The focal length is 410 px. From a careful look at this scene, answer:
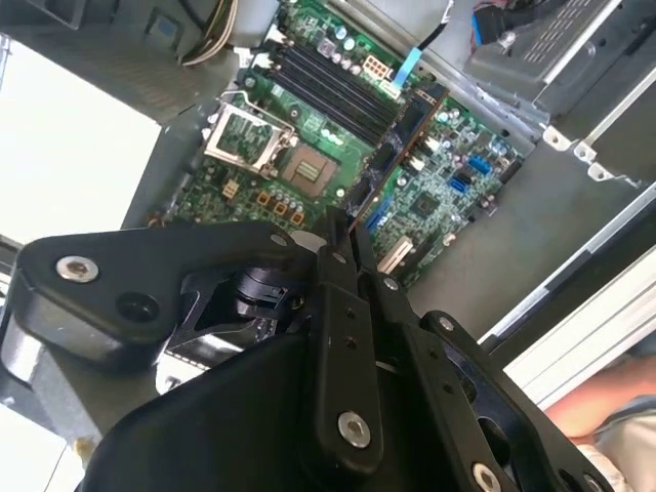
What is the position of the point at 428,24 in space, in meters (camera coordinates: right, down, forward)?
(0.082, -0.178, 0.323)

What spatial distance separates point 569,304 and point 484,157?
162 millimetres

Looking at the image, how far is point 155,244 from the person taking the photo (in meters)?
0.086

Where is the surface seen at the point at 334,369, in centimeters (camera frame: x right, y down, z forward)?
(0.1, 2.2, 7.2)

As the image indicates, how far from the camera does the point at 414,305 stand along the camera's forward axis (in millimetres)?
414

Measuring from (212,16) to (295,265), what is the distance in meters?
0.284

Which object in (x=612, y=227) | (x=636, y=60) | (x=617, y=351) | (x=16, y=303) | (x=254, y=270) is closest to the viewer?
(x=16, y=303)

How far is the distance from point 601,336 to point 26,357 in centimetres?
62.0

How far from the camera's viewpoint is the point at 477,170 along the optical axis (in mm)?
366

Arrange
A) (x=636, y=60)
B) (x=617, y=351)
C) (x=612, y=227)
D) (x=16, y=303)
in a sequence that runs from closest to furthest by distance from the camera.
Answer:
(x=16, y=303) → (x=612, y=227) → (x=636, y=60) → (x=617, y=351)

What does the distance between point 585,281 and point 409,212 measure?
0.176 m

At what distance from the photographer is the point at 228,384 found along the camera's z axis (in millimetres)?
68

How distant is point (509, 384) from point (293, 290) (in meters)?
0.060

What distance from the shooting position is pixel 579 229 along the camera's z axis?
0.271 m

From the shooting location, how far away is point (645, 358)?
0.789 metres

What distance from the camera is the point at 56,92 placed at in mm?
204

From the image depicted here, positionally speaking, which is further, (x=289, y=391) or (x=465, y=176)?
(x=465, y=176)

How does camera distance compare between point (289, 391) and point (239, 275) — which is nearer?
point (289, 391)

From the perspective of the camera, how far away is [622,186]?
246 millimetres

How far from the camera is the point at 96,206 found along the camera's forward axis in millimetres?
235

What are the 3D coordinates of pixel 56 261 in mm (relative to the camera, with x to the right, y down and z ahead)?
(-47, 3, 69)

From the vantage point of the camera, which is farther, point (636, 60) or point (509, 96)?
point (636, 60)
